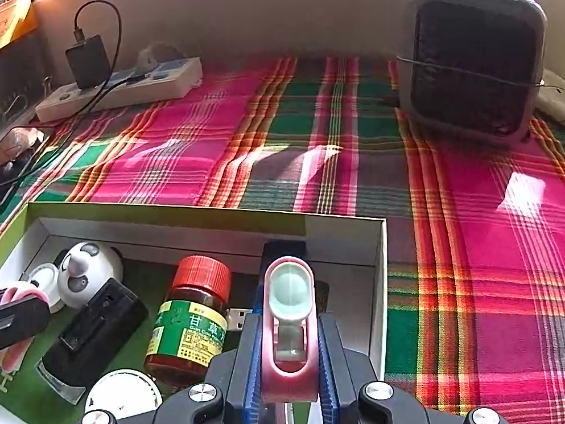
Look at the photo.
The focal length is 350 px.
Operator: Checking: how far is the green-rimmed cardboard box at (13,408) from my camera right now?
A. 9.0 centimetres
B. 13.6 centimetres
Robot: B
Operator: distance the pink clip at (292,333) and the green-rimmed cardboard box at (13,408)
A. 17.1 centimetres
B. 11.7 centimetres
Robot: A
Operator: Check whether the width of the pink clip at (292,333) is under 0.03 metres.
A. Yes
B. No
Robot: A
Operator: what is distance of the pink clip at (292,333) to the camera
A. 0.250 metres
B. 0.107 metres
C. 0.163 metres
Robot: B
